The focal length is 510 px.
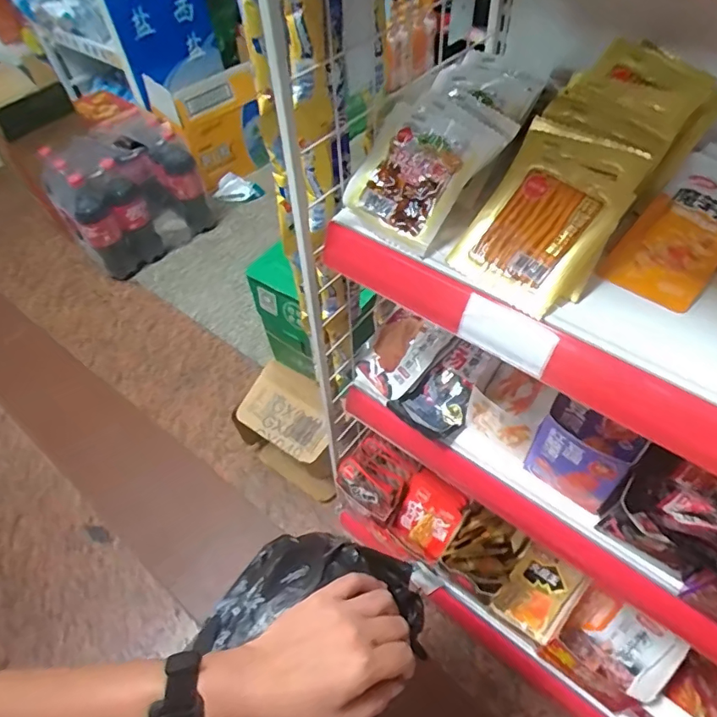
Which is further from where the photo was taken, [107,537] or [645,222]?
[107,537]

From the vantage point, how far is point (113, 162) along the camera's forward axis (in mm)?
1272

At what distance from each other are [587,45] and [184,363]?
1.016m

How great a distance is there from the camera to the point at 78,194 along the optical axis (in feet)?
4.204

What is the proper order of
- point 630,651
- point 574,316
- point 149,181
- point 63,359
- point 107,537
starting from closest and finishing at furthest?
point 574,316 → point 630,651 → point 107,537 → point 63,359 → point 149,181

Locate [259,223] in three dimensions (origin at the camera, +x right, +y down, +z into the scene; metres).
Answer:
(-0.286, -0.389, 1.484)

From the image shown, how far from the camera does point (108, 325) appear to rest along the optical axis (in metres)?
1.255

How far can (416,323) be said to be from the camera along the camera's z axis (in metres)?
0.630

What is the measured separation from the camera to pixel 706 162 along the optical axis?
1.401ft

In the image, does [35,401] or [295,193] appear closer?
[295,193]

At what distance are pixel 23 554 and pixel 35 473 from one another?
0.159m

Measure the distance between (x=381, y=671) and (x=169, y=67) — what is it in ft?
6.085

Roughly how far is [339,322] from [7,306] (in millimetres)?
1144

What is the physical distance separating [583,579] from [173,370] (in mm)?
922

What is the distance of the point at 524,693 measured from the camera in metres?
0.774

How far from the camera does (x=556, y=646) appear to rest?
65.6cm

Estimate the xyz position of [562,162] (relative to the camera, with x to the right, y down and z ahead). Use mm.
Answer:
(157, -150, 392)

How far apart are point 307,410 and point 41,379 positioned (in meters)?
0.766

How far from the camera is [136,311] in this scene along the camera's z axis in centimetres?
131.3

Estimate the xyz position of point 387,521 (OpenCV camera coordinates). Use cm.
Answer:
(4.4, 24.7, 77.5)

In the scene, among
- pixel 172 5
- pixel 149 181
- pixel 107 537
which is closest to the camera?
pixel 107 537

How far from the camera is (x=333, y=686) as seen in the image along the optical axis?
0.370 metres

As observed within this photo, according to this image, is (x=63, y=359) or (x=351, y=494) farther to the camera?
(x=63, y=359)
